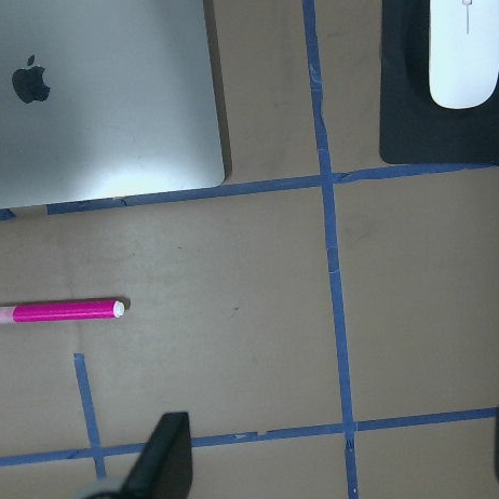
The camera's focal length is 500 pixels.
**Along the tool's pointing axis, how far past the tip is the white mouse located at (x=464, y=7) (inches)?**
About 10.4in, forward only.

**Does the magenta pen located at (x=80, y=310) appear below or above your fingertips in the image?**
The magenta pen located at (x=80, y=310) appears above the fingertips in the image.

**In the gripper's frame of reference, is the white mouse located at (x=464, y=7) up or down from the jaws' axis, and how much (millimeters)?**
Move 224mm up.

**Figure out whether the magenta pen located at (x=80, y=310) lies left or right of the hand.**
From what I can see, left.

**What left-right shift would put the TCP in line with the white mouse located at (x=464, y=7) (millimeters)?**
Probably 119mm to the right.

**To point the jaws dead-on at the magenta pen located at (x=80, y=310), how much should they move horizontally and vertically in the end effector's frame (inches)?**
You'd move 8.4in to the left and 1.3in down.

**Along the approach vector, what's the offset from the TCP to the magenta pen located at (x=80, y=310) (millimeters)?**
That'd be 287mm.

